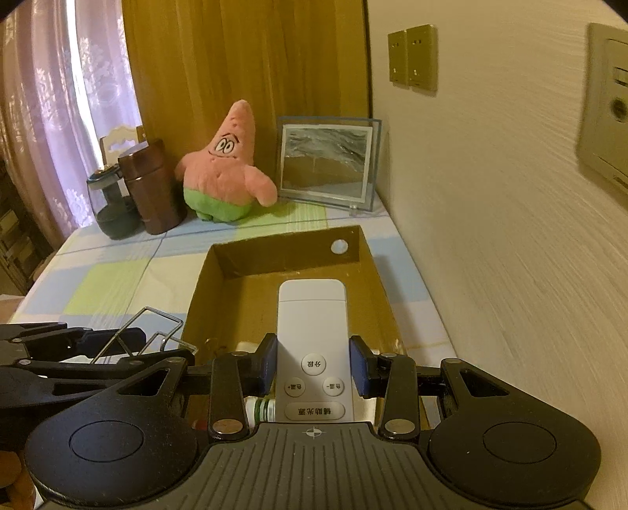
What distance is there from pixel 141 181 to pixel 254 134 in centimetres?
25.2

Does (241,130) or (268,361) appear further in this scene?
(241,130)

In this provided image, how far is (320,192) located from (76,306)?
53.2 cm

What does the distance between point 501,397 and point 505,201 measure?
0.189m

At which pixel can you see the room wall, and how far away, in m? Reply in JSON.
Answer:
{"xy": [490, 235], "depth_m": 0.223}

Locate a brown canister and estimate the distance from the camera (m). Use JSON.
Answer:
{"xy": [153, 188], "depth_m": 0.523}

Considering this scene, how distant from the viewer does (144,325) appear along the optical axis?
0.377 metres

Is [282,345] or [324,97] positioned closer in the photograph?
[282,345]

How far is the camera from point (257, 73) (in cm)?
48.2

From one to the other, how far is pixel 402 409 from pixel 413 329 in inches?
11.55

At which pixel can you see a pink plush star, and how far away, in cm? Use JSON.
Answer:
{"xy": [227, 168], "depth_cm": 50.0}

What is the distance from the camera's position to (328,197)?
558 millimetres

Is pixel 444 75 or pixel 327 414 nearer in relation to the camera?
pixel 327 414

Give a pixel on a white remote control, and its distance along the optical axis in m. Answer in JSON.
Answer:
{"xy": [311, 334], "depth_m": 0.135}

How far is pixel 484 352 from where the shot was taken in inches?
9.51

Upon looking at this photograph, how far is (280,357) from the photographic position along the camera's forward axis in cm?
12.7

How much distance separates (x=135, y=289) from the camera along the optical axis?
44.2 centimetres

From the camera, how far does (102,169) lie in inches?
19.99

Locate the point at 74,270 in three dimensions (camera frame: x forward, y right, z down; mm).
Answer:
(506, -544, -3)

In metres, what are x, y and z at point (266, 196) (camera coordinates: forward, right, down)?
(0.526, -0.087, -0.139)

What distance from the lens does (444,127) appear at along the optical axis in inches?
10.72

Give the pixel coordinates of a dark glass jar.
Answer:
[112,207]

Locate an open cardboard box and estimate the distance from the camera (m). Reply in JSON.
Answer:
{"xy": [204, 274], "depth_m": 0.356}
